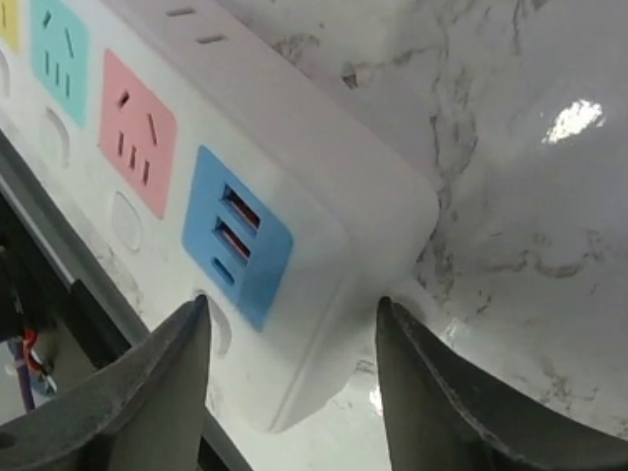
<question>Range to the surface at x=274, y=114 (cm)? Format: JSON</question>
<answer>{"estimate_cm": 13.5}</answer>
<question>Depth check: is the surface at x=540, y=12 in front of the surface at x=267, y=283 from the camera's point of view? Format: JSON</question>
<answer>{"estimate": true}</answer>
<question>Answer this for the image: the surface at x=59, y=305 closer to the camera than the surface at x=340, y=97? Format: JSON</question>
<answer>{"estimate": false}</answer>
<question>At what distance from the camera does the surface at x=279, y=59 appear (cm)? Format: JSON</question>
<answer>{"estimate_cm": 15.2}</answer>
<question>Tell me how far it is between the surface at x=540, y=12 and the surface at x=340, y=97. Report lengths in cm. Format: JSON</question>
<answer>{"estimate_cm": 5.2}</answer>
